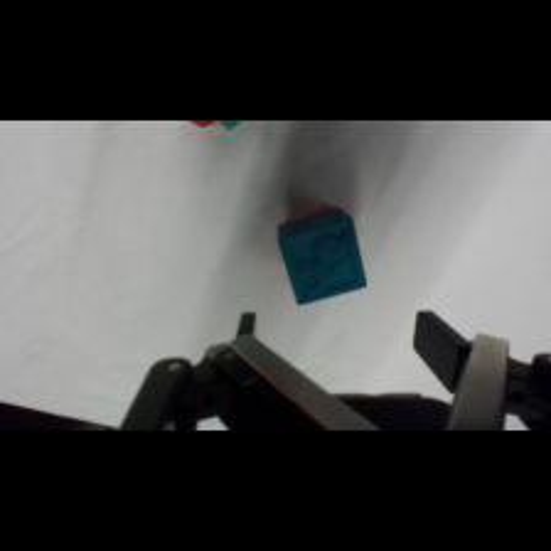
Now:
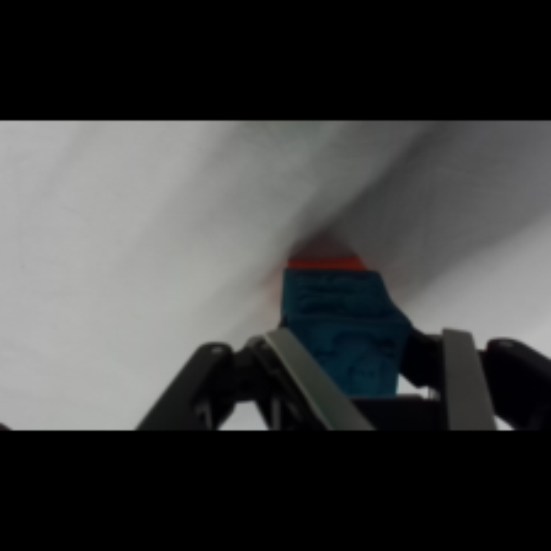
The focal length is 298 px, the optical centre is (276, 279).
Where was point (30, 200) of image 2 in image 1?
[97, 258]
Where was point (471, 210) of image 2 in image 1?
[392, 141]
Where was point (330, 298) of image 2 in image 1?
[315, 231]
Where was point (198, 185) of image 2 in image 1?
[203, 202]
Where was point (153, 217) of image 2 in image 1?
[182, 236]
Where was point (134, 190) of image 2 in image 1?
[162, 223]
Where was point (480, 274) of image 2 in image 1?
[419, 182]
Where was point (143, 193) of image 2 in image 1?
[169, 222]
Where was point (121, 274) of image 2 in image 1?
[175, 284]
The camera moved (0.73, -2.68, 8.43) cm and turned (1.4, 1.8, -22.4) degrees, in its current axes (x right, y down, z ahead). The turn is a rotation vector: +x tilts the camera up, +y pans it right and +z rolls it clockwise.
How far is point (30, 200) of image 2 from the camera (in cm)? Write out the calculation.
Same point in image 1: (97, 258)
Lens distortion: small
Corrected for the turn = (97, 258) rotated by (-1.4, -1.8, 22.4) degrees = (106, 195)
Parallax in x = 106 - 30 = 76 px
Pixels from centre = 106 - 276 = -170 px
Depth = (focal length · move right - pixels from centre · move ahead) / parallax = (298 · 0.73 - (-170) · 8.43) / 76 = (217.54 - (-1433.1)) / 76 = 1650.64 / 76 = 21.7 cm
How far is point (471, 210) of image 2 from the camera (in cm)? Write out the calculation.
Same point in image 1: (392, 141)
Lens distortion: small
Corrected for the turn = (392, 141) rotated by (-1.4, -1.8, 22.4) degrees = (422, 203)
Parallax in x = 422 - 471 = -49 px
Pixels from centre = 422 - 276 = 146 px
Depth = (focal length · move right - pixels from centre · move ahead) / parallax = (298 · 0.73 - 146 · 8.43) / (-49) = (217.54 - 1230.78) / (-49) = -1013.24 / (-49) = 20.7 cm
